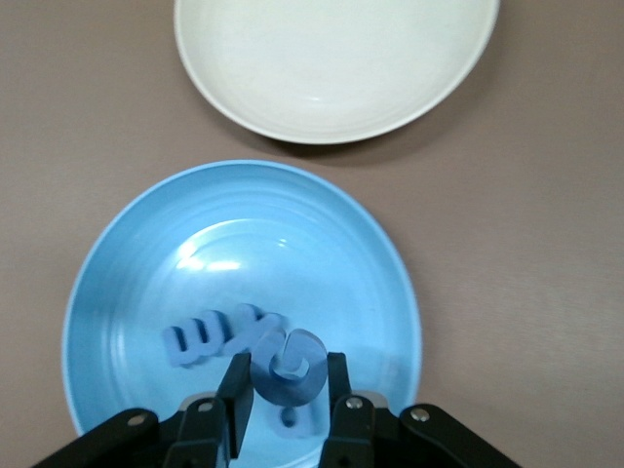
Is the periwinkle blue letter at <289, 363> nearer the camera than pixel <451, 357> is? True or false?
true
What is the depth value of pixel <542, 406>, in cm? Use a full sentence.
Pixel <542, 406> sits 20.0 centimetres from the camera.
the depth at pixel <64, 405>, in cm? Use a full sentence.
Seen from the camera, pixel <64, 405> lies at a depth of 23.4 centimetres.
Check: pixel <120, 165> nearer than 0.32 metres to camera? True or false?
true
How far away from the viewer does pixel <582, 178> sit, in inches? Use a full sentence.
The depth of pixel <582, 178> is 8.5 inches.
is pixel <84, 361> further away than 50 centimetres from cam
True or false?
false
